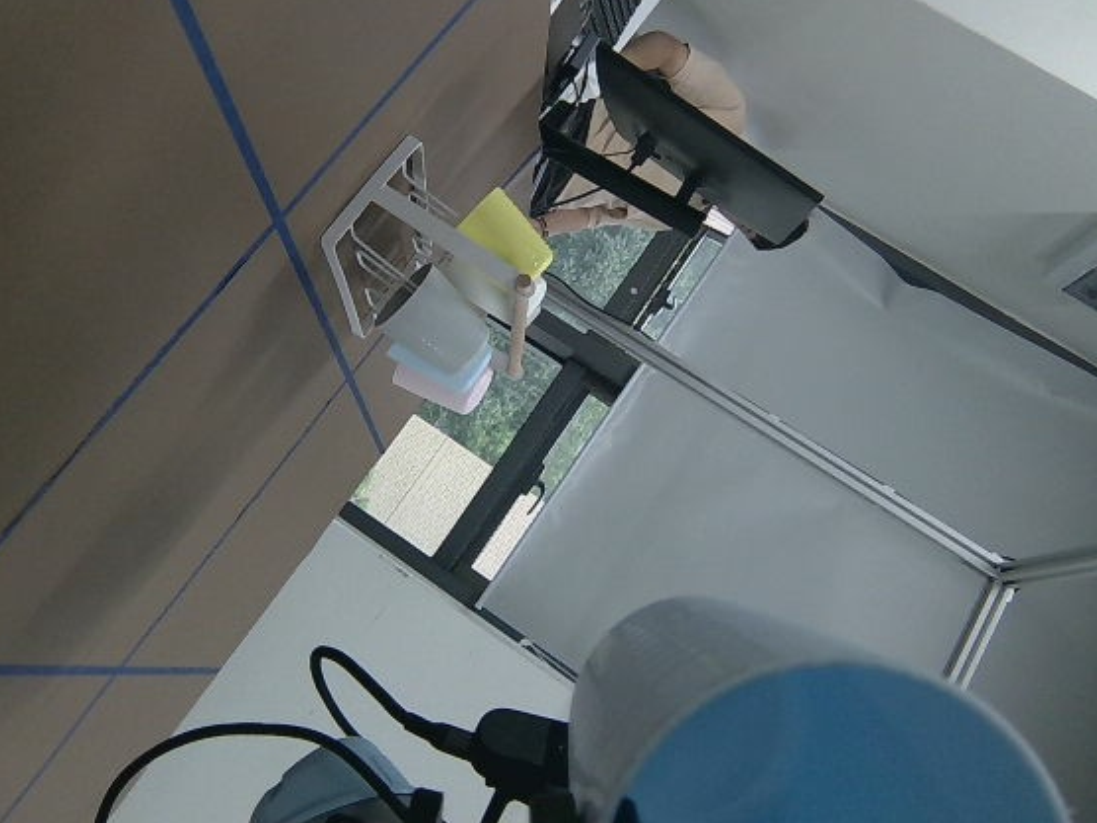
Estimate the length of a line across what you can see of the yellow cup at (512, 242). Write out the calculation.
Actual size ≈ 8.3 cm
Endpoints: (476, 206), (542, 271)
Size in the image = √((542 − 476)² + (271 − 206)²) = 93 px
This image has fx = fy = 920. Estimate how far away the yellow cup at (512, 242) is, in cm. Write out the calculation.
Depth = focal length × actual size / size in the image = 920 × 8.3 / 93 = 82.1 cm
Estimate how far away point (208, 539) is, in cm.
96.6
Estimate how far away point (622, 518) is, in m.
2.733
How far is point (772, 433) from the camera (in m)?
1.478
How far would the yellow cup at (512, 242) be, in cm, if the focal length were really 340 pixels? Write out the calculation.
Depth = focal length × actual size / size in the image = 340 × 8.3 / 93 = 30.3 cm
